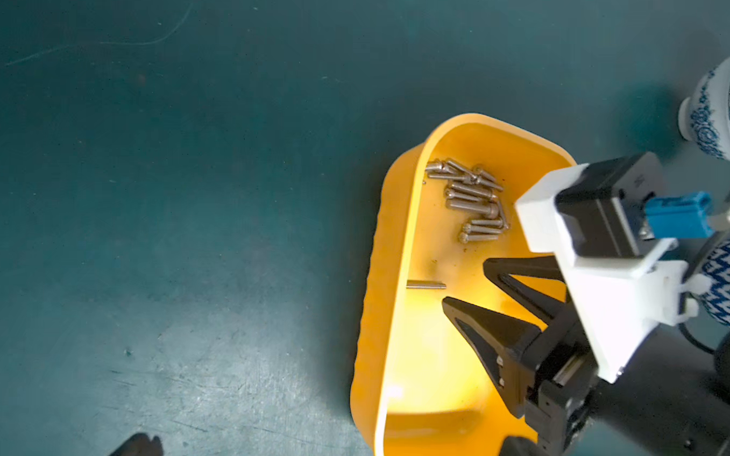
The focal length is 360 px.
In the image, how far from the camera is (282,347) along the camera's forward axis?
0.810 ft

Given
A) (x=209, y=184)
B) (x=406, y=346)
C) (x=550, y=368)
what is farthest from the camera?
(x=406, y=346)

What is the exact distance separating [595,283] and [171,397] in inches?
9.41

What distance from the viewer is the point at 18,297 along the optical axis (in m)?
0.180

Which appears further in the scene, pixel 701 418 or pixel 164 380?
pixel 164 380

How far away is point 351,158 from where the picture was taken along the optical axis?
273mm

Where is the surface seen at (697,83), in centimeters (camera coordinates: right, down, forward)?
(38.5, -15.6, 47.4)

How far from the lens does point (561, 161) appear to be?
11.25 inches

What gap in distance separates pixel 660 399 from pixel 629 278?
0.069 m

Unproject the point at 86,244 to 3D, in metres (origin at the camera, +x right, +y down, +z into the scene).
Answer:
(-0.163, 0.009, 0.196)

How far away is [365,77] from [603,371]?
226 millimetres

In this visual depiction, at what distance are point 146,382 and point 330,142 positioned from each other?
0.193m

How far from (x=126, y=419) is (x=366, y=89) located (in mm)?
264

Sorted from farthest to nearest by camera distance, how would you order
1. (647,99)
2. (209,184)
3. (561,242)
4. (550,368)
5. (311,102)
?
(647,99) > (311,102) > (209,184) > (550,368) > (561,242)

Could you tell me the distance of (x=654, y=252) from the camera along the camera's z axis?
147mm

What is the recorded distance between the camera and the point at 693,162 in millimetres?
473

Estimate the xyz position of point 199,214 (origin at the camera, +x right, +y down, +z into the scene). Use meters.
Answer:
(-0.107, -0.008, 0.224)

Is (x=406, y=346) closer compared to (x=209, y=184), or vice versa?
(x=209, y=184)

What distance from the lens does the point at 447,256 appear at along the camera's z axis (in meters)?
0.310

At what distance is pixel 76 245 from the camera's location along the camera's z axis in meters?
0.193

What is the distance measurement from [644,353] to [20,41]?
35.3 centimetres

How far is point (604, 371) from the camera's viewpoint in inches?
6.85

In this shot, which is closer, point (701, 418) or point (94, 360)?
point (701, 418)
